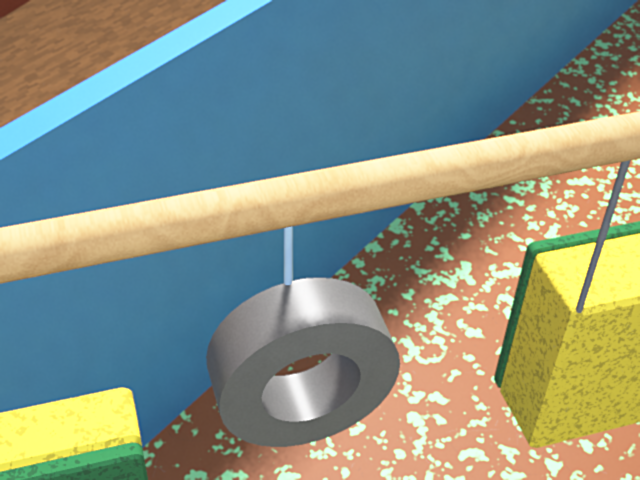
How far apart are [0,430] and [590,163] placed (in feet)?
0.63

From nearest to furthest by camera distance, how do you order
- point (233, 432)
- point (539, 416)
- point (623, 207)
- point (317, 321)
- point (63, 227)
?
point (63, 227)
point (317, 321)
point (233, 432)
point (539, 416)
point (623, 207)

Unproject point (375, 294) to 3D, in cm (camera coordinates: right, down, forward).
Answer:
(4.7, 4.6, 80.3)

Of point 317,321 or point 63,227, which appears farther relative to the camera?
point 317,321

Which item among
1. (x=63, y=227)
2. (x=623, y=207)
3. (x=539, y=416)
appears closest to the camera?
(x=63, y=227)

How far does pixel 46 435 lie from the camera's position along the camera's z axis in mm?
278

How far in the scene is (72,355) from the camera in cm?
56.7

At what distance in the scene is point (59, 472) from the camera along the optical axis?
0.27 metres

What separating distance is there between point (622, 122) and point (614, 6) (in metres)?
0.91

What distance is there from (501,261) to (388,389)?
55.1 centimetres

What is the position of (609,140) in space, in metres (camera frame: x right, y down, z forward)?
(0.086, -0.029, 0.278)

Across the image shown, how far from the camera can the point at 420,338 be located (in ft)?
2.52

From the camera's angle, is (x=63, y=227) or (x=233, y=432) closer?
(x=63, y=227)

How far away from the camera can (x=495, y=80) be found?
91.8cm

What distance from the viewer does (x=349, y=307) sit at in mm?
281

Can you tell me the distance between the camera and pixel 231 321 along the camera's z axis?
283 millimetres

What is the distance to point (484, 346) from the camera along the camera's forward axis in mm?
764

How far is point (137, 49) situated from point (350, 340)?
265.1 centimetres

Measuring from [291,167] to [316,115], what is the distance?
0.04 metres

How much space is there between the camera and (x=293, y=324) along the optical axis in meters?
0.27

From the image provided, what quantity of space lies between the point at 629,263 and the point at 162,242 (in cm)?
19.5

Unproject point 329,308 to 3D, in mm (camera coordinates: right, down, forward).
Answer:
(3, 20, 277)

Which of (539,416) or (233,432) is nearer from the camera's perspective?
(233,432)
